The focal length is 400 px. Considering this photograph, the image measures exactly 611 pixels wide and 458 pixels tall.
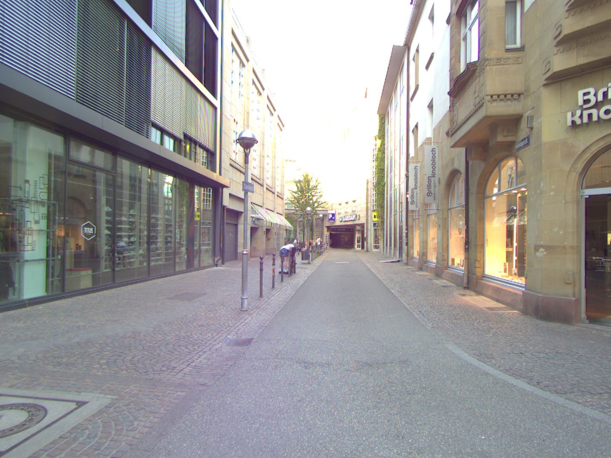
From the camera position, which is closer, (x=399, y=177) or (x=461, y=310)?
(x=461, y=310)

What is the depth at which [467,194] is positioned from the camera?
12.0 metres

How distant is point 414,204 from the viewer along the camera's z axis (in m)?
19.9

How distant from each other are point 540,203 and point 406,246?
52.1 ft

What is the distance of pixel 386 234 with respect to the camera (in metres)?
33.0

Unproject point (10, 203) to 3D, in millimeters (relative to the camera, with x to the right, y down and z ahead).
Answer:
(-6138, -503, 7963)

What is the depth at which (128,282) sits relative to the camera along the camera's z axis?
1161cm

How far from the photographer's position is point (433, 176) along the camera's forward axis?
16.0 metres

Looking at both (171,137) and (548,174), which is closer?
(548,174)

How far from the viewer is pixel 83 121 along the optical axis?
877 cm

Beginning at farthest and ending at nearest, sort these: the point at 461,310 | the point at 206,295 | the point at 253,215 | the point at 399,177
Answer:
the point at 253,215 > the point at 399,177 > the point at 206,295 > the point at 461,310

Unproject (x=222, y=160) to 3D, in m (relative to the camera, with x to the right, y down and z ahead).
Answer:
(-4.45, -3.52, 21.30)

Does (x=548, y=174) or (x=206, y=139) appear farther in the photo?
(x=206, y=139)

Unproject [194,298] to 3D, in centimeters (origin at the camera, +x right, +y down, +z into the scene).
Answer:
(-260, 156, 922)

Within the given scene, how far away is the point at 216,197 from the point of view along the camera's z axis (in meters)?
19.8

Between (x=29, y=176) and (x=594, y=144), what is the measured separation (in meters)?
10.9

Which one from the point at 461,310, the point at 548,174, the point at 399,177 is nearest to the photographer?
the point at 548,174

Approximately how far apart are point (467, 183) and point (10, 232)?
11621mm

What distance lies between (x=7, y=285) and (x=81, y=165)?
10.2 feet

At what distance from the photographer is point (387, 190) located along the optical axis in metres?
33.0

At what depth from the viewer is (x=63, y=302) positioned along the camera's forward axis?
8.09m

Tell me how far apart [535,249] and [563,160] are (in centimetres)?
160

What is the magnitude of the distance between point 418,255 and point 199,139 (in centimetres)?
1142
